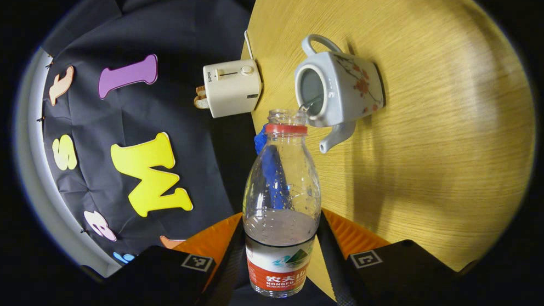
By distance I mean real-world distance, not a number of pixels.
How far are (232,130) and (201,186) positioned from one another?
24.1 centimetres

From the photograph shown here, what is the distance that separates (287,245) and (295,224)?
1.9 centimetres

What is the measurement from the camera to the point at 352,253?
76 millimetres

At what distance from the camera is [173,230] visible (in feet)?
1.784

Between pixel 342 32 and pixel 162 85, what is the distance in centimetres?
59.0

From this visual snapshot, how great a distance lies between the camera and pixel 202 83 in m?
0.523

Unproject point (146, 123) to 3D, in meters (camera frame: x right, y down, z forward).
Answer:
(-0.439, -0.103, 0.482)

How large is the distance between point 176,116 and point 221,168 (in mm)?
249

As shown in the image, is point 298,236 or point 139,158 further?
point 139,158

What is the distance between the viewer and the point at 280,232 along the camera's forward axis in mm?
103

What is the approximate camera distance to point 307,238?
10.7 centimetres

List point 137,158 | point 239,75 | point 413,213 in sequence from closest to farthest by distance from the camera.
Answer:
point 413,213
point 239,75
point 137,158

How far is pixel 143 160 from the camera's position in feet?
1.613

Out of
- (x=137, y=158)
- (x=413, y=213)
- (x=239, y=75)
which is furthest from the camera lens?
(x=137, y=158)

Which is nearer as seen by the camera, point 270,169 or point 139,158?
point 270,169

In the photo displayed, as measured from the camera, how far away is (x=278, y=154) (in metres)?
0.107

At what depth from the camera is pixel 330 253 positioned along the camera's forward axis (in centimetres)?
8.6

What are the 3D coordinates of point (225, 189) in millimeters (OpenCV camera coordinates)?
(-159, 142, 564)

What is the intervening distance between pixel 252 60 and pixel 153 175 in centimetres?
53.2

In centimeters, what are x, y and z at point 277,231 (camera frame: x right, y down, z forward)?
(0.3, 5.8, 10.3)

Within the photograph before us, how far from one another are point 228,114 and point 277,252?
1.478ft

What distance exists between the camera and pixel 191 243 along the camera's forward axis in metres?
0.091

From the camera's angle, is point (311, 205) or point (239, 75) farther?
point (239, 75)
